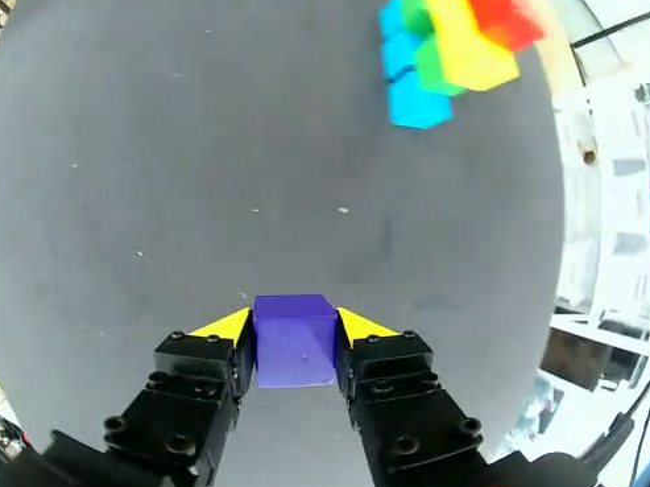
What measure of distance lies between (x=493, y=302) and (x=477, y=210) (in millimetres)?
95

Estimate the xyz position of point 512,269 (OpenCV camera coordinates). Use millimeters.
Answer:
(189, 32, 235)

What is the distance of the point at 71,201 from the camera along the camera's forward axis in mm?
125

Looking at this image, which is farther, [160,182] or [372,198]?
[372,198]

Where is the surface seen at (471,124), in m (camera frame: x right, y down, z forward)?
(0.128, -0.097, 0.201)

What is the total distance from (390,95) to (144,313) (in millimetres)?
224

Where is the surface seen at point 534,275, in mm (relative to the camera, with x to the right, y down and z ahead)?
(239, 44, 251)

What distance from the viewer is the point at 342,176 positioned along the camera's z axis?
0.173 meters

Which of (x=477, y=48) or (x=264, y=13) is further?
(x=264, y=13)

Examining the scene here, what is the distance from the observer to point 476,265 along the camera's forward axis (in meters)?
0.217

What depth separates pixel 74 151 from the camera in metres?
0.120

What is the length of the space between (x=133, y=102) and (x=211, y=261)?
4.56 inches

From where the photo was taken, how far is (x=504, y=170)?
217mm

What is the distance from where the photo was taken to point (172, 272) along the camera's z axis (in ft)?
0.497

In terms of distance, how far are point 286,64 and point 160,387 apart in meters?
0.185

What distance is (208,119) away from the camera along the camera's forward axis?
5.74 inches

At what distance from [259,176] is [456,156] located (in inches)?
6.04

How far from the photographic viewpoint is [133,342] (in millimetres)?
149

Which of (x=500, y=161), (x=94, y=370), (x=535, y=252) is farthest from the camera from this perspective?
(x=535, y=252)

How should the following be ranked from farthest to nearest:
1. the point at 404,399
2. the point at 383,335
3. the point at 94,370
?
the point at 94,370
the point at 383,335
the point at 404,399

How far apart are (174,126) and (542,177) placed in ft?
1.165

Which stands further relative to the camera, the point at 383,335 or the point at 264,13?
the point at 264,13

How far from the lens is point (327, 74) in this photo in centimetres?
16.2
